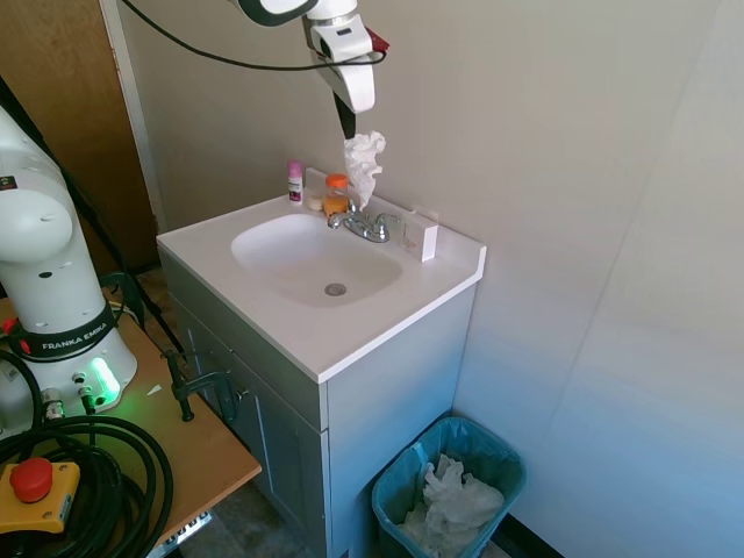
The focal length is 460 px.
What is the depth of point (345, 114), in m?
0.79
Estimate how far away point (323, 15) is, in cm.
64.8
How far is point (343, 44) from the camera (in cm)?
64.3
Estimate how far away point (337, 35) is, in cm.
65.1
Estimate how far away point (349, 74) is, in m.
0.66
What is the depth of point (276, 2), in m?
0.59
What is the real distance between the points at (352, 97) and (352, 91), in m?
0.009
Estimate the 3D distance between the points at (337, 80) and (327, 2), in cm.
10.9
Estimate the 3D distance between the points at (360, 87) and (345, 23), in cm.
9.0
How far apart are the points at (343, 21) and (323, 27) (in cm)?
3.0
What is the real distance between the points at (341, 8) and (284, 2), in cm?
9.0
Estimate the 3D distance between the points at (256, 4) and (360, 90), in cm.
17.7
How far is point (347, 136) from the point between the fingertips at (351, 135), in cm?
1.5
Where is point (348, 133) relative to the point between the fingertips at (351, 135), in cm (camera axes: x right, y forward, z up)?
-0.6, -1.7, -0.1
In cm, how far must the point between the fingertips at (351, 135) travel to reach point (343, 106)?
7.4
